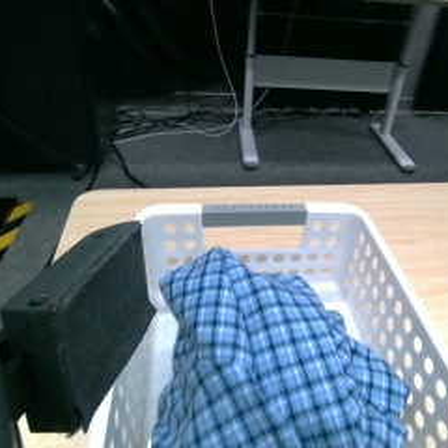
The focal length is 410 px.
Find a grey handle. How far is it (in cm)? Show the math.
Location: (226, 215)
Opposite edges: (202, 215), (307, 215)
Size in pixels = 307 - 202 = 105 px
True size ≈ 7.9 cm
Distance = focal length × true size / size in pixels = 410 × 7.9 / 105 = 30.8 cm
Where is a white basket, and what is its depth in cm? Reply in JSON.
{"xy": [342, 260], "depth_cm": 33.8}
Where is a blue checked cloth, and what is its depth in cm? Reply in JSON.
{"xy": [279, 383], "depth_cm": 18.5}
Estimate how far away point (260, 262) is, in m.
0.329
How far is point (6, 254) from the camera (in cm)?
123.6
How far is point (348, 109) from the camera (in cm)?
243.6
